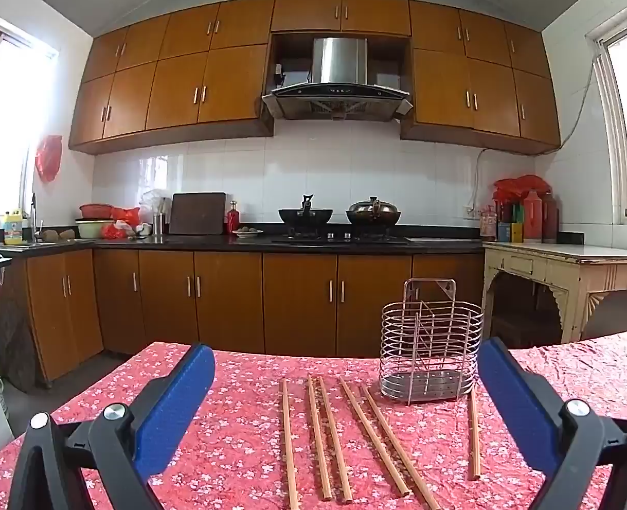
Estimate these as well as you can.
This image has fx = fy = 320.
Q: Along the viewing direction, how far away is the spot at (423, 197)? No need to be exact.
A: 78in
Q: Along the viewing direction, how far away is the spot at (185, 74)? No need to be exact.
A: 65in
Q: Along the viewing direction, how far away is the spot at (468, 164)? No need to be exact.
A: 77in
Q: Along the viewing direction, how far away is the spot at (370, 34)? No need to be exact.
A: 62in
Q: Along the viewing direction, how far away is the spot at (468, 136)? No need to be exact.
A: 68in
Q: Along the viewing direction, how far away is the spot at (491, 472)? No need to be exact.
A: 9in
